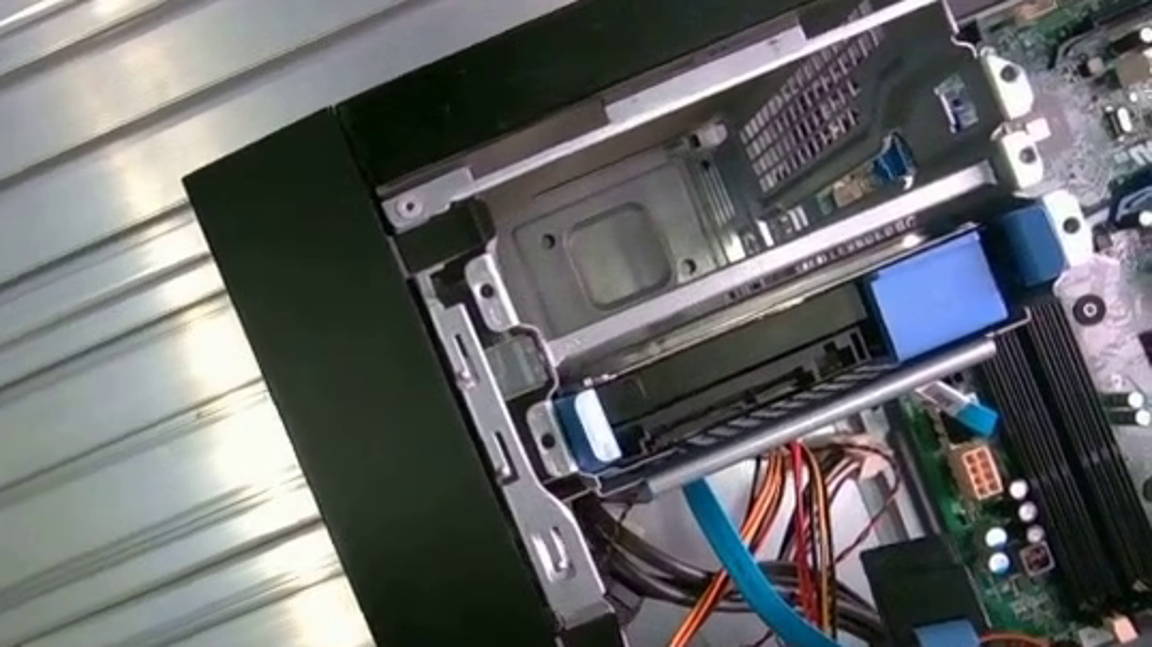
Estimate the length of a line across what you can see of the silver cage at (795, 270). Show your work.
Actual size ≈ 13.9 cm
Endpoints: (469, 413), (1042, 163)
Size in the image = sqrt((1042 - 469)^2 + (413 - 163)^2) = 625 px
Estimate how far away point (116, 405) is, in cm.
35.9
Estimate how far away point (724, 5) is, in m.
0.172
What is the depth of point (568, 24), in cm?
17.3
